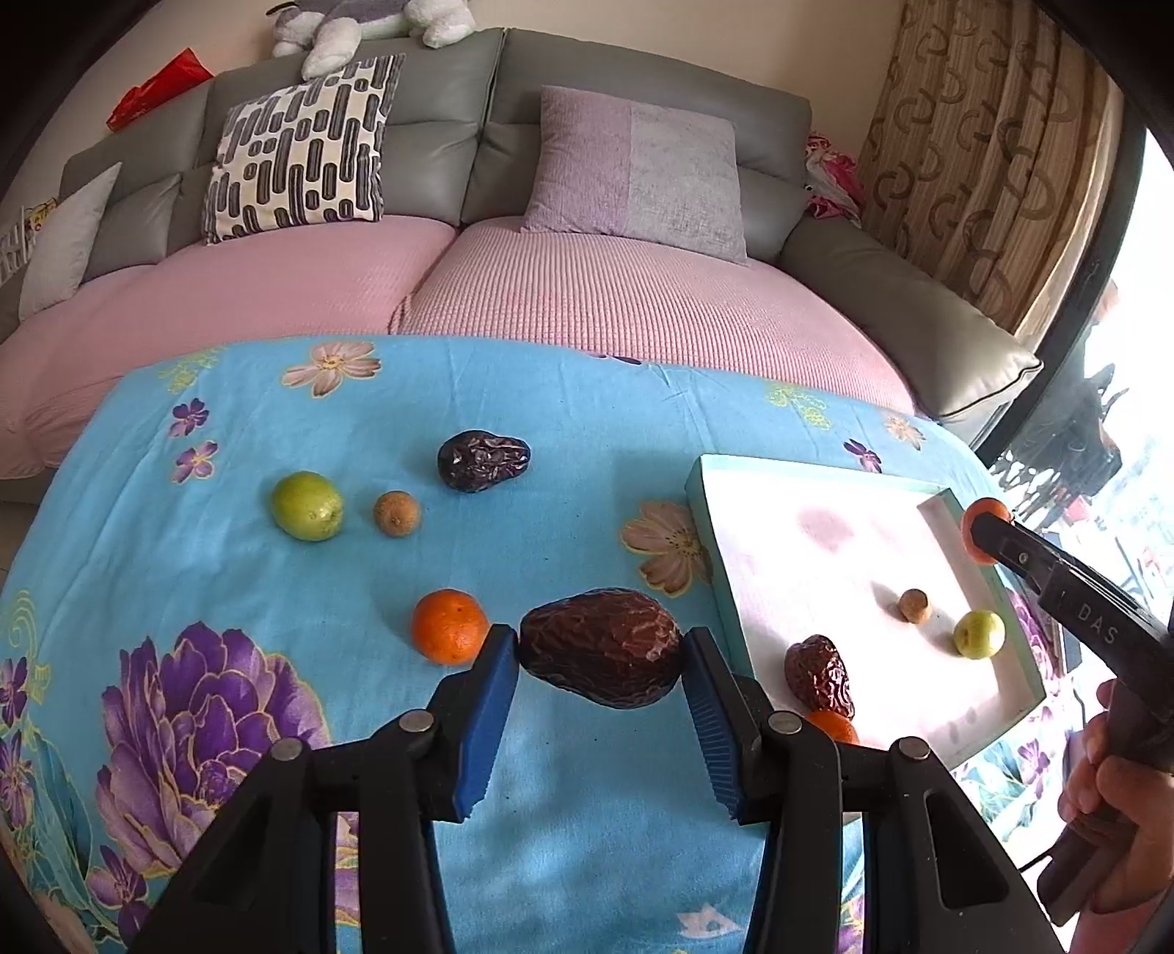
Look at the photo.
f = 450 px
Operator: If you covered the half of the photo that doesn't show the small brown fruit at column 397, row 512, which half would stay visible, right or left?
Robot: left
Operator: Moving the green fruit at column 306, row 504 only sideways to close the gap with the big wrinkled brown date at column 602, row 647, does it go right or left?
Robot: right
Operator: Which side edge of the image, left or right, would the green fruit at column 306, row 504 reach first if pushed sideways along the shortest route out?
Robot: left
